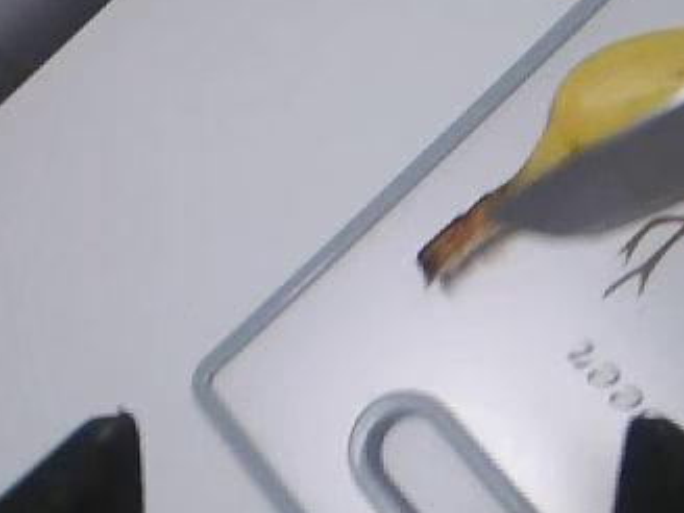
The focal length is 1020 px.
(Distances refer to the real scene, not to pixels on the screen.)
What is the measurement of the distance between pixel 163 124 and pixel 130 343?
0.090m

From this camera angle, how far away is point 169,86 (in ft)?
1.373

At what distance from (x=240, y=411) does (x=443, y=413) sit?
0.075 meters

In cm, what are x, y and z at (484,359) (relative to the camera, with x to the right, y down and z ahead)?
(4.8, 3.4, 34.1)

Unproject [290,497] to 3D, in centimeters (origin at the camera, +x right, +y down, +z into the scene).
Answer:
(-1.7, 8.2, 35.4)

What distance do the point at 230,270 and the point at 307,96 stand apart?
0.240 feet

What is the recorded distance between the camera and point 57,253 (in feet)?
1.370

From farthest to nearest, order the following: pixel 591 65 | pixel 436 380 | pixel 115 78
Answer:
pixel 115 78, pixel 436 380, pixel 591 65

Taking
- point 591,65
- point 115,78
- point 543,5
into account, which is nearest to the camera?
point 591,65

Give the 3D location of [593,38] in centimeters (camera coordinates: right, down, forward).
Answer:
(8.9, -7.7, 35.9)

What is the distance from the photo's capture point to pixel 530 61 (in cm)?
36.5

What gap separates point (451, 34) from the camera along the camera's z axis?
37.9 centimetres

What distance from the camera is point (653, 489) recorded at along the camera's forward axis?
10.4 cm

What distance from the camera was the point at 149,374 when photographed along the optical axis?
38.8 cm

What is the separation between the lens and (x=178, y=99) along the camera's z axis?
0.416m

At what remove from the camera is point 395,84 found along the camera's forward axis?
382 millimetres

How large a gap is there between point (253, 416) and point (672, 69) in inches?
7.21

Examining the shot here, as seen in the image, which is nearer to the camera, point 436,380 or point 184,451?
point 436,380

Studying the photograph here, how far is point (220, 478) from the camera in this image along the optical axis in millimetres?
368

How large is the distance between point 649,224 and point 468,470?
0.100 meters

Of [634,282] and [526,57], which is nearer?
[634,282]

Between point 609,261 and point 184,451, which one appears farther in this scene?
point 184,451

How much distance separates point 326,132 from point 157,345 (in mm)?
103
